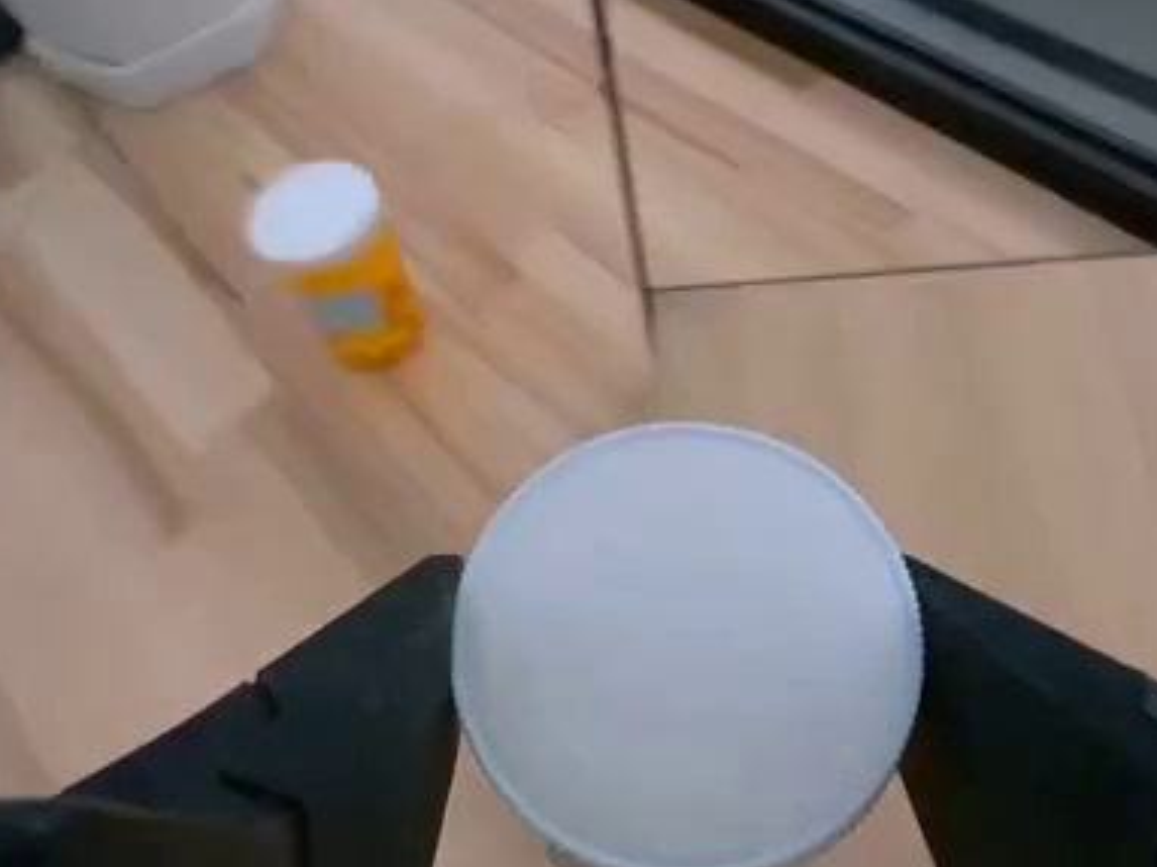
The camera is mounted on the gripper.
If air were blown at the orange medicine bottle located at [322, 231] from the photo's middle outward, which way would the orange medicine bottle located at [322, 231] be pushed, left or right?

left

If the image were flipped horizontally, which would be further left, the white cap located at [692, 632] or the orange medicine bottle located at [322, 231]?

the white cap

